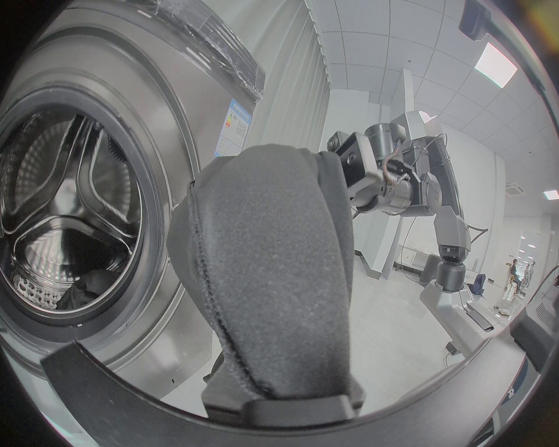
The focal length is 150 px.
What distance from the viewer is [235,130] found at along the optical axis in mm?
248

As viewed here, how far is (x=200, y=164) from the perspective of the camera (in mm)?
209

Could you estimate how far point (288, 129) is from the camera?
126.2 cm

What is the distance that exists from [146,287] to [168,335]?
131 mm

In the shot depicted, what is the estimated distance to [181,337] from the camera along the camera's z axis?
9.68 inches

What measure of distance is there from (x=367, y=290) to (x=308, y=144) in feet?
6.048

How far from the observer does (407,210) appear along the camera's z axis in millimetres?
194

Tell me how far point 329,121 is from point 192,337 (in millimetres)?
3096

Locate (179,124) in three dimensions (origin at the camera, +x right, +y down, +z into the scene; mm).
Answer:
(-134, -132, 158)

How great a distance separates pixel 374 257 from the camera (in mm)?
1574

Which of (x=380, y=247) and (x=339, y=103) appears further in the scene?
(x=339, y=103)

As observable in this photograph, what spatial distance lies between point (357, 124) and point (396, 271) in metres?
2.528

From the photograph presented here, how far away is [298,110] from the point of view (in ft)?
4.285

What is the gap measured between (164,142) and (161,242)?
0.141 m

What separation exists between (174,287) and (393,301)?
1508 mm

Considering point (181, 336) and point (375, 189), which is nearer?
point (375, 189)

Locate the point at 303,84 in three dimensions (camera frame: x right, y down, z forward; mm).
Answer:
(252, -1450, 1220)

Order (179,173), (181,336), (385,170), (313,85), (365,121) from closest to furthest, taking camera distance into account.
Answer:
(385,170) → (179,173) → (181,336) → (313,85) → (365,121)

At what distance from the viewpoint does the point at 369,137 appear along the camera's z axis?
0.616 ft

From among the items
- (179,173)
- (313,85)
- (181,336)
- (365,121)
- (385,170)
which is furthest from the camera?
(365,121)

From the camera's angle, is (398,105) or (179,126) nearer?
(179,126)

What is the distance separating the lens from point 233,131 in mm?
244

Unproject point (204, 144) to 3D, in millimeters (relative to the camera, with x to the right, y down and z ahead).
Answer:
(-115, -121, 202)
